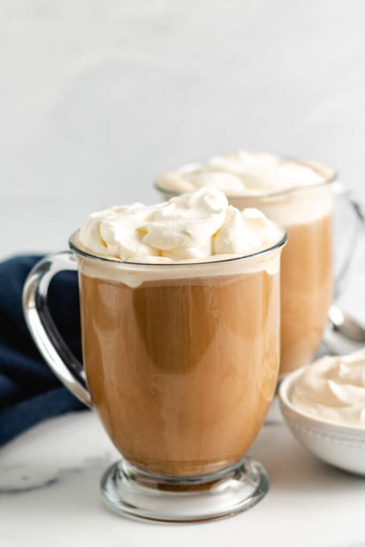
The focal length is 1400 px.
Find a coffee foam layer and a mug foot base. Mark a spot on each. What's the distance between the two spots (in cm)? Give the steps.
Coffee foam layer: at (179, 268), depth ≈ 59.4 cm
Mug foot base: at (184, 492), depth ≈ 64.4 cm
Offset across the image ≈ 10.3 cm
Depth offset = 64.4 - 59.4 = 5.0 cm
Straight-line distance = √(offset across the image² + depth offset²) = √(10.3² + 5.0²) = 11.4 cm
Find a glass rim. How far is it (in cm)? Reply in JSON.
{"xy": [173, 264], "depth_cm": 59.3}
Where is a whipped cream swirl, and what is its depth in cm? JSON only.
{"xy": [178, 229], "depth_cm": 60.6}
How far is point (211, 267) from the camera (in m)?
0.597
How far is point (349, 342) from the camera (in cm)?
83.6
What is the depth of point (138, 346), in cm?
61.4
